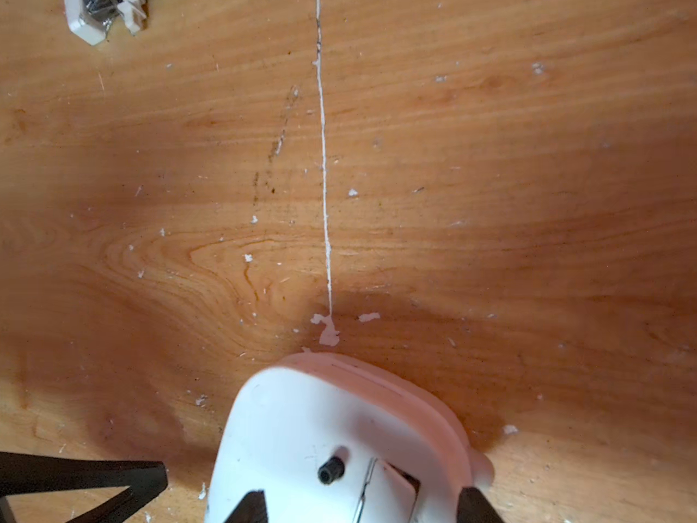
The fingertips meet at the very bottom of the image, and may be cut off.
**The small black knob at (x=333, y=467) is on the left or the right of the end effector? Return JSON.**
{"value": "left"}

**How far does the hand have to reach forward to get level with the small black knob at (x=333, y=467), in inches? Return JSON.**
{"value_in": 0.8}

